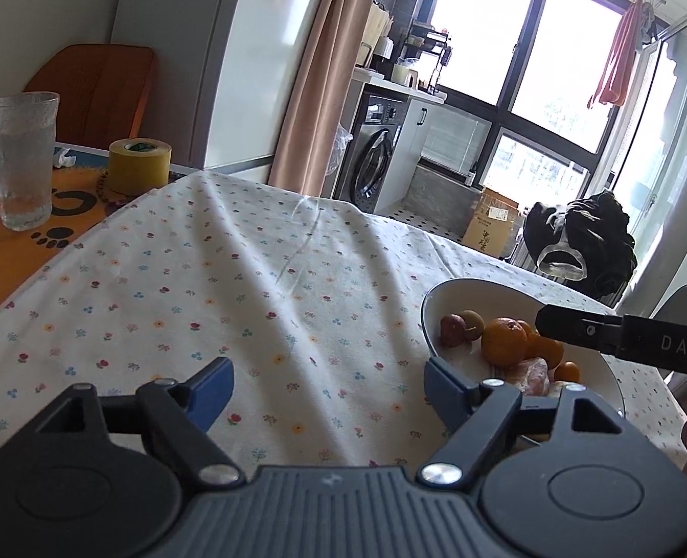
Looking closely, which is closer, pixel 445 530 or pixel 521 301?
pixel 445 530

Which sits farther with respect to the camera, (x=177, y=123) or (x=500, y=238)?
(x=500, y=238)

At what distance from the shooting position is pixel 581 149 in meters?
2.227

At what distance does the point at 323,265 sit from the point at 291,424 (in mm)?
194

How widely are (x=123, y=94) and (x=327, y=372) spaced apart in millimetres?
932

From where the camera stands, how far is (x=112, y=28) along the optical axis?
0.861 m

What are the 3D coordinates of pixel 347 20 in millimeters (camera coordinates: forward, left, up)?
(1022, -20, 834)

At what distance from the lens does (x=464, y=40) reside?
236.6 centimetres

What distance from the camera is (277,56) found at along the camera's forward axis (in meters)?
0.935

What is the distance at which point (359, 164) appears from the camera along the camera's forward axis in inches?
69.08

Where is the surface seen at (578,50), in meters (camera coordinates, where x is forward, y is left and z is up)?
(1.940, -1.687, 1.600)

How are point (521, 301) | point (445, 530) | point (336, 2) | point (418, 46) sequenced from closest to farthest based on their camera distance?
1. point (445, 530)
2. point (521, 301)
3. point (336, 2)
4. point (418, 46)

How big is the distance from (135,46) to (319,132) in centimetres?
66.7

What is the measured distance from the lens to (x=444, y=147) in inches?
108.57

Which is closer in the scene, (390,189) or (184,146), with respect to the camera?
(184,146)

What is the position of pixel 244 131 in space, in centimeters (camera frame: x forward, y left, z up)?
(98.8, 27.6, 41.6)

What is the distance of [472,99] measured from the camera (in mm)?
2501

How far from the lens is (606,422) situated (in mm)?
72

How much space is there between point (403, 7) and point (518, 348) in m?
2.935

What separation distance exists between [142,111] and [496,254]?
2226mm

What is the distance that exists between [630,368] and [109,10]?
154.5 cm

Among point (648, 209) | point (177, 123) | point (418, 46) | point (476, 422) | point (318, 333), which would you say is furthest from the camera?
point (418, 46)

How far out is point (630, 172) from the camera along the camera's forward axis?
161.0 centimetres
